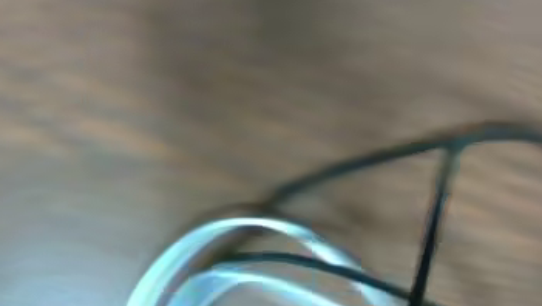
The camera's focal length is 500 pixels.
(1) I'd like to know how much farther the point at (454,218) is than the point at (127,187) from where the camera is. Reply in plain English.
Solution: Around 1.5 inches deeper.
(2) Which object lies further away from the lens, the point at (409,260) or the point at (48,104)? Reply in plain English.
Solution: Looks like the point at (409,260).
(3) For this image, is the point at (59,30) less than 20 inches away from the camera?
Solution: yes
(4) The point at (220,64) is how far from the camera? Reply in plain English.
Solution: Somewhere near 9.5 inches.
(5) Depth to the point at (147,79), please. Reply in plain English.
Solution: Looks like 9.2 inches.
